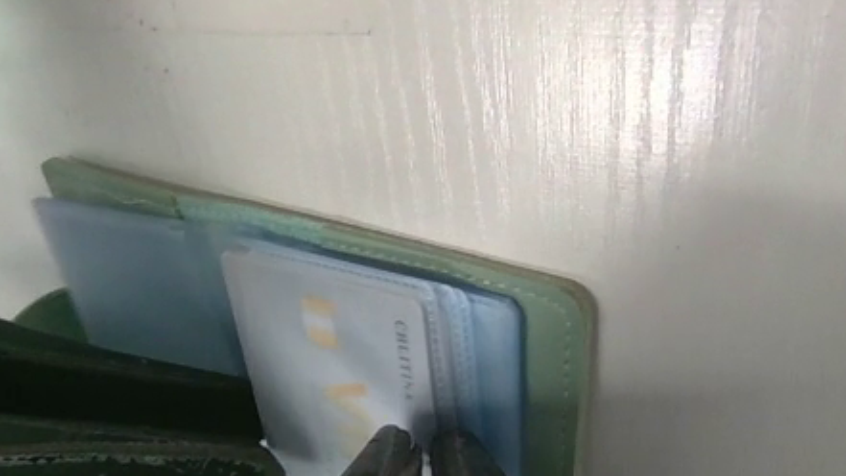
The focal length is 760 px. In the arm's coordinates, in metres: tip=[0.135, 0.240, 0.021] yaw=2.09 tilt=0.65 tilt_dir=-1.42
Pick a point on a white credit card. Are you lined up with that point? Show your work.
White credit card: pixel (332, 338)
Going straight down, the gripper lands at: (458, 411)
Error right in the picture ≈ -0.027 m
Error up in the picture ≈ 0.011 m
Picture right, in the arm's axes = (cos(yaw), sin(yaw)) = (cos(2.09), sin(2.09)) = (-0.496, 0.868)
Picture up, in the arm's axes = (-sin(yaw), cos(yaw)) = (-0.868, -0.496)
Move = error right × picture right + error up × picture up = -0.027 × (-0.496, 0.868) + 0.011 × (-0.868, -0.496) = (0.004, -0.029) m
New position = tip + move = (0.135, 0.240) + (0.004, -0.029) = (0.139, 0.211) m
Length of the move = √(0.004² + (-0.029)²) = 0.029 m
Lined up (within 0.02 m)? 0.029 ≥ 0.02, so no
